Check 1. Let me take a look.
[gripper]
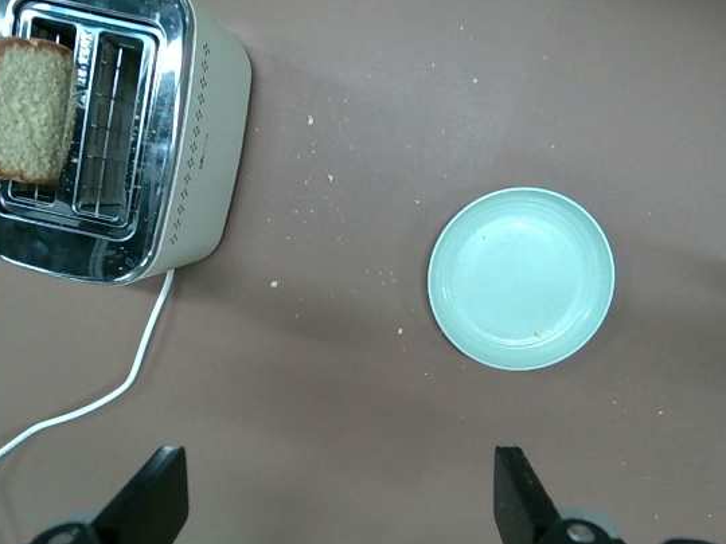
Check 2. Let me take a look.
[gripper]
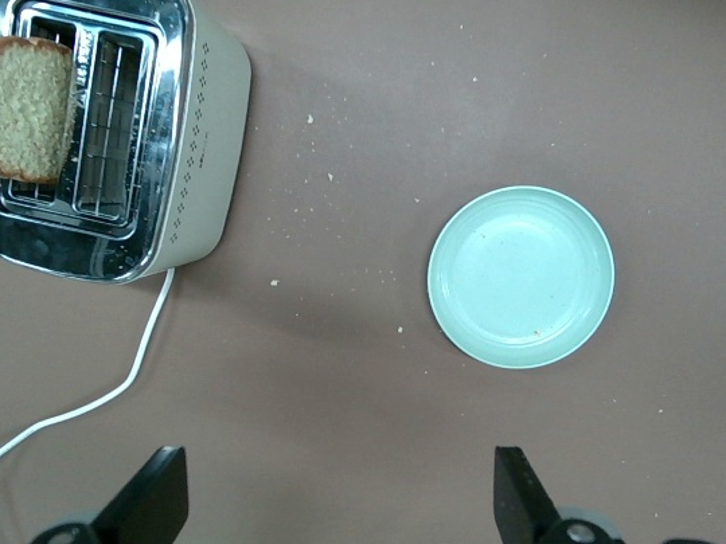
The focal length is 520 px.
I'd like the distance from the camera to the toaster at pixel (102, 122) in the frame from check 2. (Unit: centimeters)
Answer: ~41.1 centimetres
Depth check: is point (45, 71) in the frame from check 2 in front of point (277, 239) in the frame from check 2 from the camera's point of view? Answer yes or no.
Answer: Yes
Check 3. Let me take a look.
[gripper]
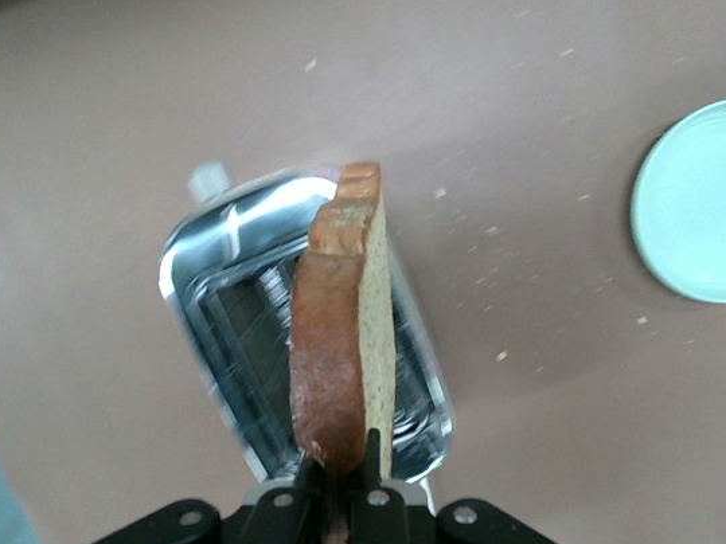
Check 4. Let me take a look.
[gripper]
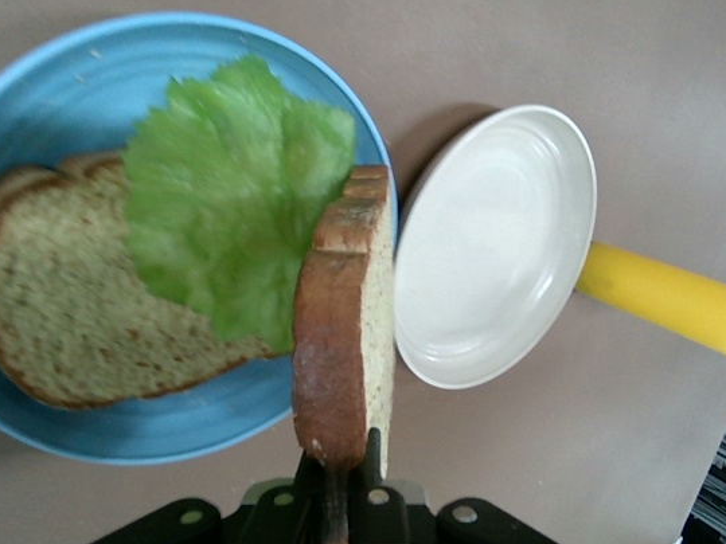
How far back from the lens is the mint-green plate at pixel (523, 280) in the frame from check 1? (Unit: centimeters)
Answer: ~56.6 centimetres
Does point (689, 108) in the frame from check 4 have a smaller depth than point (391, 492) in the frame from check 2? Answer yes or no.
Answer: Yes
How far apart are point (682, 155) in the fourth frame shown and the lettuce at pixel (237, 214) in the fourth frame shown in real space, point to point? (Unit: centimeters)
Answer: ~51.5 centimetres
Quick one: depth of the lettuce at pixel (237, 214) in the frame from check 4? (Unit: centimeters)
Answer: ~14.3 centimetres
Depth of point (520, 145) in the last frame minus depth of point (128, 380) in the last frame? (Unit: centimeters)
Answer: ~12.2 centimetres
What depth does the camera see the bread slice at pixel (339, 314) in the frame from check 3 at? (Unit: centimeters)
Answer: ~13.9 centimetres
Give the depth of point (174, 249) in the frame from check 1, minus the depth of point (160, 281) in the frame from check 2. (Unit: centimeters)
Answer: -15.0 centimetres
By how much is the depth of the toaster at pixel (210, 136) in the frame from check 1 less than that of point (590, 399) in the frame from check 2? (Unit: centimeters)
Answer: 12.8 centimetres
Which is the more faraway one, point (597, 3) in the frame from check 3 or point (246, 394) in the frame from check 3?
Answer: Point (597, 3) in the frame from check 3
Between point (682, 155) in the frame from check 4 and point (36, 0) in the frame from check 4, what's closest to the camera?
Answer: Point (36, 0) in the frame from check 4
